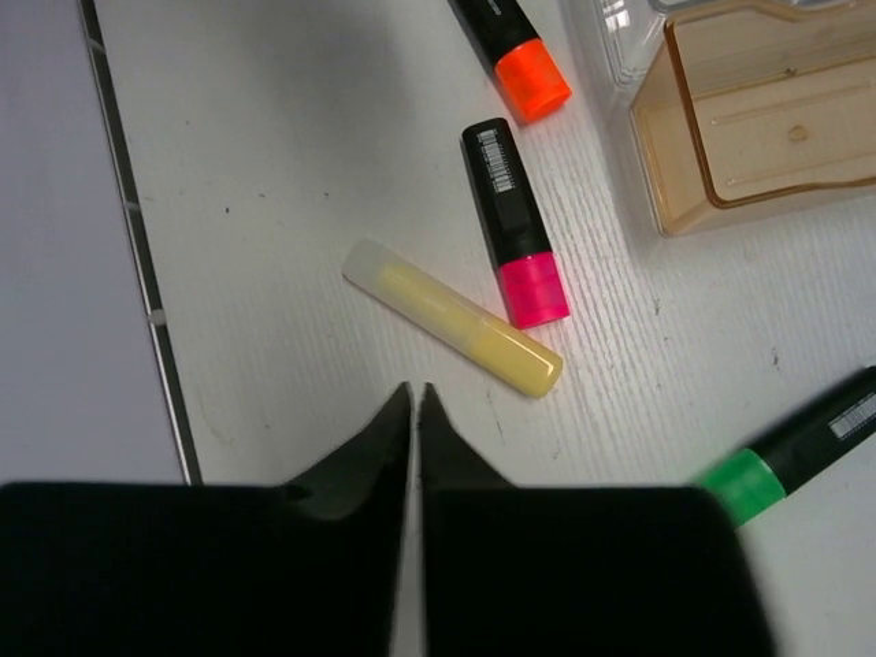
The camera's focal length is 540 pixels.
What lateral offset separates the green-ended highlighter located at (795, 452) from the gripper's fingertips, in inches?
6.7 in right
Teleop check — nudging the hand 0.8 in forward, would it still be short of the green-ended highlighter located at (795, 452)? (yes/no)
yes
